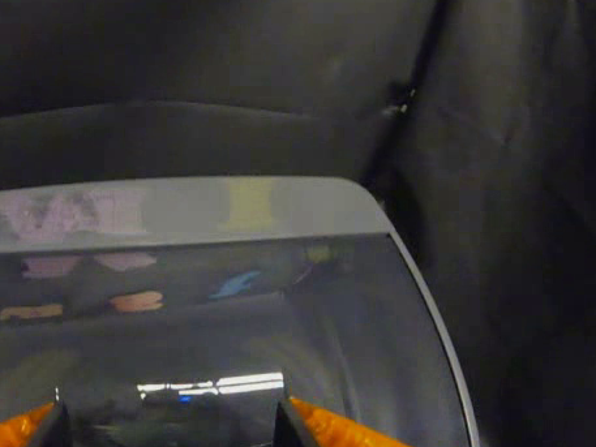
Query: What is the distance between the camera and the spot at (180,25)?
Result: 587 mm from the camera.
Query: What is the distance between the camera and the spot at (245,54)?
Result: 665 mm from the camera.
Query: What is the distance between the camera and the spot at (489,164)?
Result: 730 mm from the camera.
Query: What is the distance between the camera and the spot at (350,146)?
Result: 901 mm from the camera.
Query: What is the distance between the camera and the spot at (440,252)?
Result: 861 mm from the camera.
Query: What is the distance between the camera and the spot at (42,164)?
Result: 645 mm from the camera.
